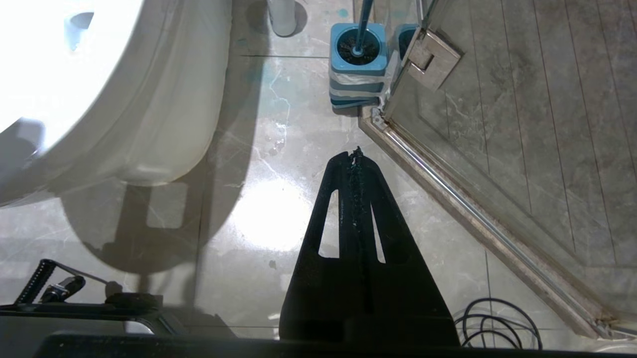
**Question:** The point at (x=179, y=149) and the point at (x=240, y=51): how much farther off is the second one? Report lengths in cm. No need to be exact.
**Answer:** ~15 cm

**Question:** Could you tell me how far apart the tile floor at pixel (x=249, y=219) and the toilet brush at pixel (x=360, y=47) really are? Report lengths in cm. No need to be exact.
**Answer:** ~39 cm

**Question:** What is the true 3D distance from the point at (x=408, y=156) to the point at (x=234, y=183)? Report lengths in cm. No need to be exact.
**Answer:** ~36 cm

**Question:** What distance separates the toilet brush at pixel (x=360, y=47) from the camera? Report lengths in cm. No need to be exact.
**Answer:** ~57 cm

**Question:** dist the point at (x=132, y=244) to the point at (x=617, y=313)? Report lengths in cm. No need to be exact.
**Answer:** ~90 cm

